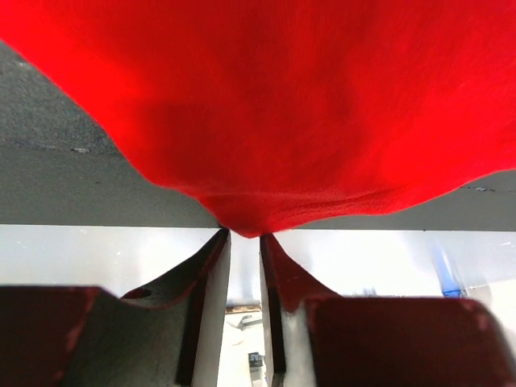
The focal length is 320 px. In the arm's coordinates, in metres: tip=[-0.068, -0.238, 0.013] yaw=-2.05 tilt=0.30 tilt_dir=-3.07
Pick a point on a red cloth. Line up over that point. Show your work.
Red cloth: pixel (289, 113)
Spot straight below the gripper: (244, 233)
Offset right in the image ≈ 0.014 m
Offset up in the image ≈ 0.081 m
Image right, in the arm's axes = (cos(yaw), sin(yaw)) = (cos(-2.05), sin(-2.05)) = (-0.461, -0.887)
Image up, in the arm's axes = (-sin(yaw), cos(yaw)) = (0.887, -0.461)
Move = offset right * image right + offset up * image up = 0.014 * (-0.461, -0.887) + 0.081 * (0.887, -0.461) = (0.065, -0.050) m
New position = tip + move = (-0.068, -0.238) + (0.065, -0.050) = (-0.003, -0.288) m
Distance to move = sqrt(0.065^2 + (-0.050)^2) = 0.082 m
Lined up to begin with (within 0.02 m)? 0.082 >= 0.02, so no
